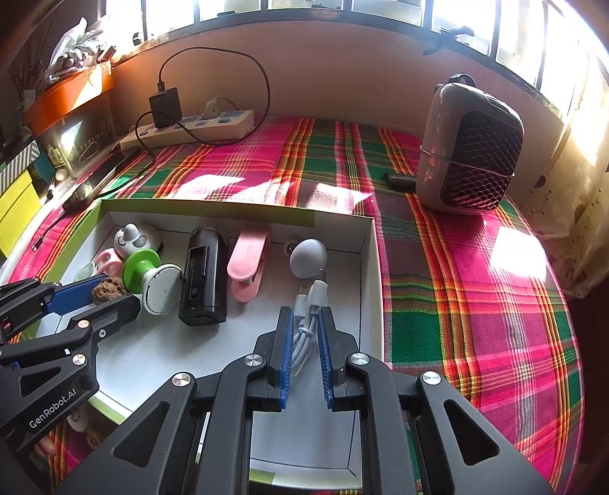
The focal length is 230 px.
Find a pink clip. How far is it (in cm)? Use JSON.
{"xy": [248, 258], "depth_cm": 13.2}
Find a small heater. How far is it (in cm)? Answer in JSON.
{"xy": [472, 139], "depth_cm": 14.0}
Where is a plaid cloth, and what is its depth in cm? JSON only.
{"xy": [495, 330], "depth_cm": 12.7}
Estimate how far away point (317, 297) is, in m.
0.128
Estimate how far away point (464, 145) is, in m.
0.145
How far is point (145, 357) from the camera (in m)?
0.111
